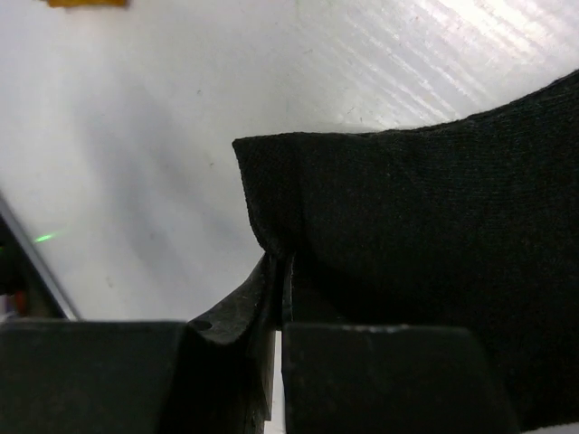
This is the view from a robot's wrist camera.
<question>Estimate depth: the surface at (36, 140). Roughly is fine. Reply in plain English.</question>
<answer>Roughly 11 inches from the viewpoint.</answer>
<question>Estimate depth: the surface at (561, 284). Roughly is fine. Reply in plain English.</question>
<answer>Roughly 4 inches from the viewpoint.</answer>
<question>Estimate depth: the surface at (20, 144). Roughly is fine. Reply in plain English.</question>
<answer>Roughly 12 inches from the viewpoint.</answer>
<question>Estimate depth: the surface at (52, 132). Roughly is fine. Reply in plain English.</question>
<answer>Roughly 11 inches from the viewpoint.</answer>
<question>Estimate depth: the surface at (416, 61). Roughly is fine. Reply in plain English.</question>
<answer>Roughly 4 inches from the viewpoint.</answer>
